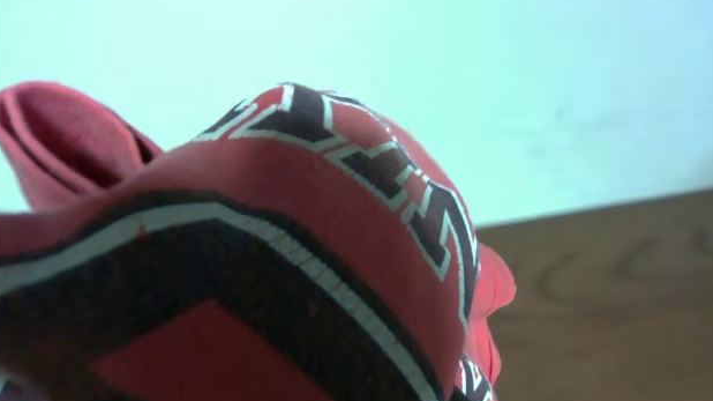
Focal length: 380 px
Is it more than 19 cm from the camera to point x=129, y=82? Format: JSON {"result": true}
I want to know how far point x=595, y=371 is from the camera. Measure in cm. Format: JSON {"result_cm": 35.9}
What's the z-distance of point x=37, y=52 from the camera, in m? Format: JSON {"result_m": 0.264}
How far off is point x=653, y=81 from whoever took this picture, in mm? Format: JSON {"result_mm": 395}
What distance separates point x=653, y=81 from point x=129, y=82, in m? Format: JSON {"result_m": 0.504}
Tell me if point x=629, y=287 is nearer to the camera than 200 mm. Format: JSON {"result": false}
